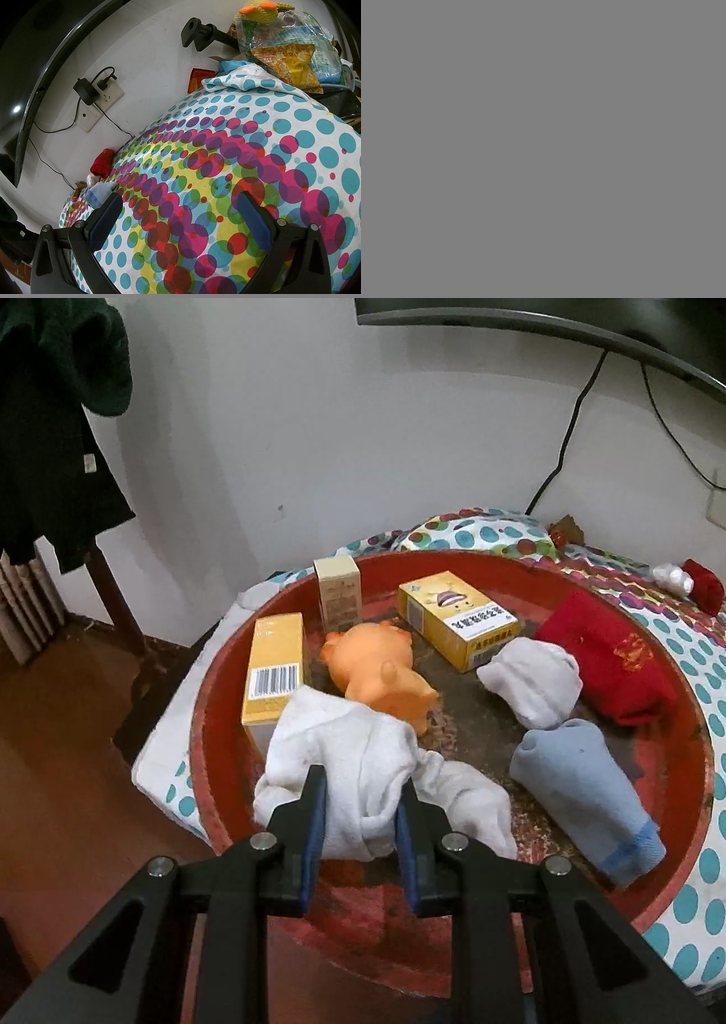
sensor-to-spot at x=183, y=143 distance	0.22 m
estimated depth of the spot at x=67, y=150	0.37 m
the polka-dot cloth at pixel x=248, y=158 observed depth	0.14 m
the spot at x=287, y=188 vs the spot at x=72, y=196 nearer	The spot at x=287, y=188
the spot at x=264, y=91 rearward offset from the spot at x=109, y=209	0.10 m
depth of the spot at x=205, y=96	0.29 m
